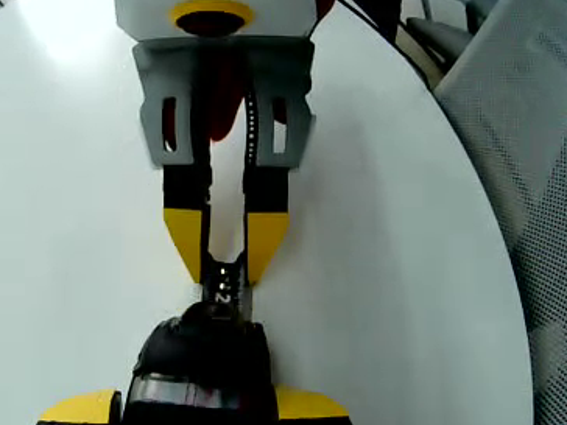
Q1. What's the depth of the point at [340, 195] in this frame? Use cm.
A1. 22.3

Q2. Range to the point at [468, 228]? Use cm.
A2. 21.5

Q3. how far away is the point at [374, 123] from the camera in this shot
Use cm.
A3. 27.2

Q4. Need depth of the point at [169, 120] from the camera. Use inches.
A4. 6.0

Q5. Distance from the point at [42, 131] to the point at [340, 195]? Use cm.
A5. 28.8

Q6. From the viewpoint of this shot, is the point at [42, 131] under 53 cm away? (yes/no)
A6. Yes.

